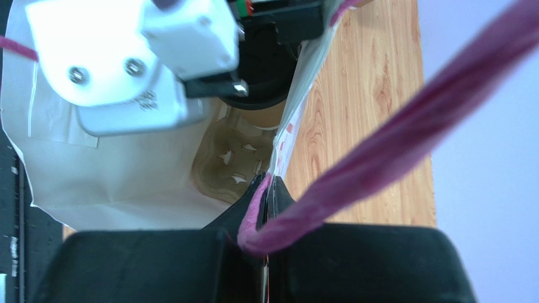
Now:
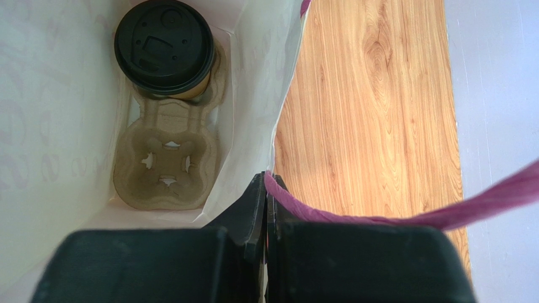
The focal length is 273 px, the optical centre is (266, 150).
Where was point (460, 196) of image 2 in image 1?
[434, 215]
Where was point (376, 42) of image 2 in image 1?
[381, 91]
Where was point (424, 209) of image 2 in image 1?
[411, 224]
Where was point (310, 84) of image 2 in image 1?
[338, 120]
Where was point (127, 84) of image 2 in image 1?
[217, 108]
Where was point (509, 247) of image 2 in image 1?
[470, 253]
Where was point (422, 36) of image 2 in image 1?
[410, 91]
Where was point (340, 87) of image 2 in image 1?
[358, 124]
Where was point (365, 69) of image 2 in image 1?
[374, 111]
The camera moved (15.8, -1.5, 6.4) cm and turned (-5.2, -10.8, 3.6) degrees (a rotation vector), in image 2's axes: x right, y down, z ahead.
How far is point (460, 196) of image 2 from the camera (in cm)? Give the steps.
Match in image 1: (434, 215)
Lens distortion: small
Without the rotation = (434, 215) rotated by (5.2, 10.8, -3.6) degrees = (515, 183)
Shift in x = 515 - 460 = 55 px
Pixels from centre = 515 - 266 = 249 px
Depth = (focal length · move right - pixels from centre · move ahead) / shift = (273 · 15.8 - 249 · 6.4) / 55 = (4313.4 - 1593.6) / 55 = 2719.8 / 55 = 49.5 cm
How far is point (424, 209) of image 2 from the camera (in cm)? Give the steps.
Match in image 1: (411, 224)
Lens distortion: small
Without the rotation = (411, 224) rotated by (5.2, 10.8, -3.6) degrees = (486, 194)
Shift in x = 486 - 424 = 62 px
Pixels from centre = 486 - 266 = 220 px
Depth = (focal length · move right - pixels from centre · move ahead) / shift = (273 · 15.8 - 220 · 6.4) / 62 = (4313.4 - 1408) / 62 = 2905.4 / 62 = 46.9 cm
